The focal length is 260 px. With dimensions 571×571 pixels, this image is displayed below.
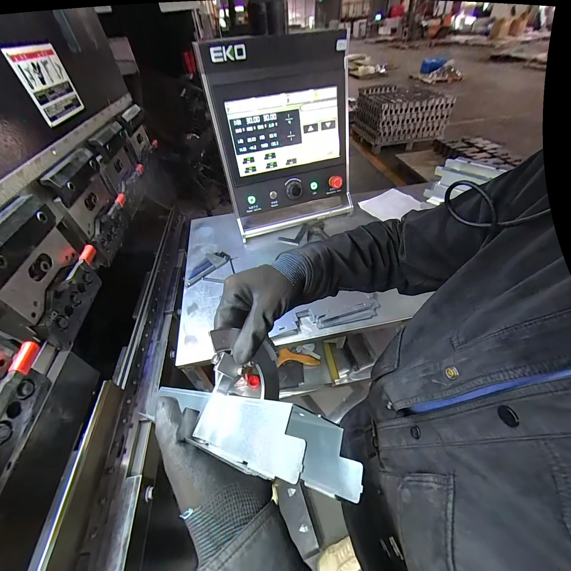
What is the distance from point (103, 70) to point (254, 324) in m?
0.849

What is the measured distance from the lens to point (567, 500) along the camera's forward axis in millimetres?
160

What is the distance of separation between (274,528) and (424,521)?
14.6 centimetres

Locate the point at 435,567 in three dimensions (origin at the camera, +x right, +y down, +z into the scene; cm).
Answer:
(12.6, 23.7, 21.6)

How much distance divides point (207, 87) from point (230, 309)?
2.319 ft

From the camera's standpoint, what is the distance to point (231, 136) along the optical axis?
765 millimetres

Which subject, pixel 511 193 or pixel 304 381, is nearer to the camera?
pixel 511 193

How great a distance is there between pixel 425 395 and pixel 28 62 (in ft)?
2.430

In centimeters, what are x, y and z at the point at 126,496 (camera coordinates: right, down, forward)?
(-28.8, 38.3, 46.7)

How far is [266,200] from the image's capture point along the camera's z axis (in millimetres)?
878

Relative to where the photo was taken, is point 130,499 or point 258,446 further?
point 130,499

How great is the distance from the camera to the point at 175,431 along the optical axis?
0.235 meters

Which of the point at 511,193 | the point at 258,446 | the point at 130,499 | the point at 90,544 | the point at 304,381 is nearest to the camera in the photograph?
the point at 258,446

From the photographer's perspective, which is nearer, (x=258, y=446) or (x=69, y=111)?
(x=258, y=446)

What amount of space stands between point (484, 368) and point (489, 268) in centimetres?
11.0

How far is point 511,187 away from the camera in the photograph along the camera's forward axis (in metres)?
0.277

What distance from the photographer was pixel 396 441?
32.9cm

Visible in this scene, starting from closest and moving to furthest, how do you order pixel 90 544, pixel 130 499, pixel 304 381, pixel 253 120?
pixel 90 544 → pixel 130 499 → pixel 253 120 → pixel 304 381

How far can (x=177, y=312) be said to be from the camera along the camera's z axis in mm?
808

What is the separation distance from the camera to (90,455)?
46.7 cm

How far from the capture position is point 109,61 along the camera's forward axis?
0.677 m

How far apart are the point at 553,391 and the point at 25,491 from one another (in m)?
0.759

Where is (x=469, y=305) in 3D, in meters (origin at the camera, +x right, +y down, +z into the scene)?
(0.189, 0.021, 0.264)
